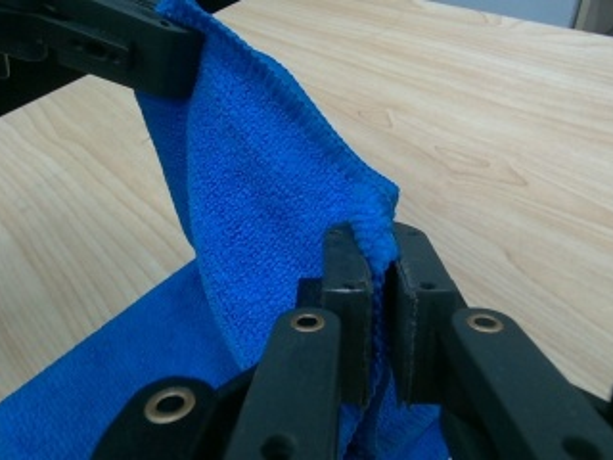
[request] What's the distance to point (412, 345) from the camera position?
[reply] 7.5 centimetres.
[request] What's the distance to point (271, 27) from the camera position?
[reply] 43.6 centimetres.
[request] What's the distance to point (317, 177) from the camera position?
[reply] 11.0 centimetres.
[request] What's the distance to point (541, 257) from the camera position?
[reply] 19.5 centimetres.
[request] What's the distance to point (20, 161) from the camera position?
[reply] 34.9 centimetres.
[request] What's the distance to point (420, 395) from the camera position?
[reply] 7.5 centimetres.
